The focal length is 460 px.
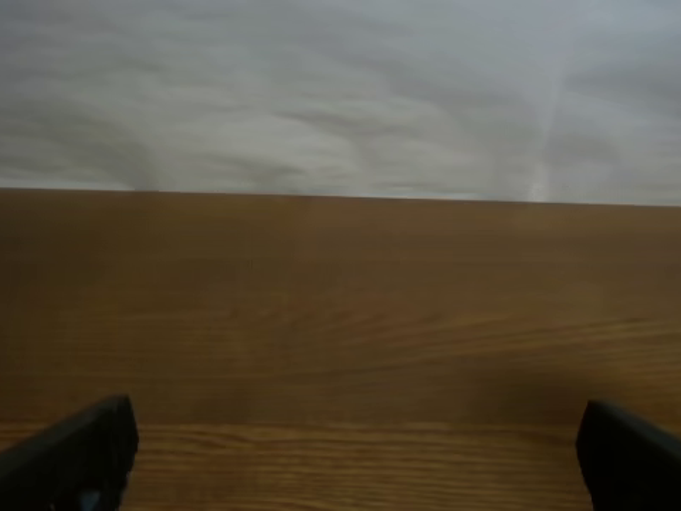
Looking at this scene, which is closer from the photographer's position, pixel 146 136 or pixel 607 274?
pixel 607 274

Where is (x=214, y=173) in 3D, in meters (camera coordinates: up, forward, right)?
(0.111, 0.628, -0.170)

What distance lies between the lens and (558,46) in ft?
1.785

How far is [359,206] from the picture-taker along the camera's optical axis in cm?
61.7

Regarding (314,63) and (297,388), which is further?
(314,63)

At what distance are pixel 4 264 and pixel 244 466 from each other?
0.365m

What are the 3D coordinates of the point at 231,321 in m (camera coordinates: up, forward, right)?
(-0.057, 0.403, -0.094)

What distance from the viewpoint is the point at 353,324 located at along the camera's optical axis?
1.318 ft

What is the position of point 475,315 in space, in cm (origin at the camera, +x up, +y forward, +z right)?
(-5.5, 41.5, 12.3)

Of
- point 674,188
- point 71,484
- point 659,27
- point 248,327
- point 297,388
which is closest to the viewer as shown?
point 71,484

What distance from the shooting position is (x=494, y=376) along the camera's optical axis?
0.349 m

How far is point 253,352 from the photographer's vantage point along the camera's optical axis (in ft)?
1.210

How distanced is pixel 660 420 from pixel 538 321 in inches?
4.70

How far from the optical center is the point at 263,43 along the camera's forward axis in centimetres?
54.6

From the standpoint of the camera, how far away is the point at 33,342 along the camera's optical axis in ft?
1.225

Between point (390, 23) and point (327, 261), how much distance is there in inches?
11.45

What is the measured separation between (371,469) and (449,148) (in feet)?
1.465

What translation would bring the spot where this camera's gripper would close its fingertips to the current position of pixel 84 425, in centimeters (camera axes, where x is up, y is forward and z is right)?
(0.5, -1.2, -4.9)

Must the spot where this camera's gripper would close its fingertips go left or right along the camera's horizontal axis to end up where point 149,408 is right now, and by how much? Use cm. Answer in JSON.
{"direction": "left", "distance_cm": 13.4}

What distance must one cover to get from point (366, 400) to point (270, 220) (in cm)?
30.7

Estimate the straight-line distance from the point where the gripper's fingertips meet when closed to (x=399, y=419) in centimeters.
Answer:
23.3

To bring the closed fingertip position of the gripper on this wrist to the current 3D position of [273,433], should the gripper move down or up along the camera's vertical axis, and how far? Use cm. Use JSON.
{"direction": "down", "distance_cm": 8.1}

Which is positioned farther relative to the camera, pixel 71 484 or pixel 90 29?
pixel 90 29

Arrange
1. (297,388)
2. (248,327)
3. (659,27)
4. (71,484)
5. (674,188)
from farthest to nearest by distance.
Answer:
(674,188) > (659,27) > (248,327) > (297,388) > (71,484)

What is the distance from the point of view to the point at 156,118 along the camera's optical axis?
0.588 meters

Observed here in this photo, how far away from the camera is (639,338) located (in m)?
0.391

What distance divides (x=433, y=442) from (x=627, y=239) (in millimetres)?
414
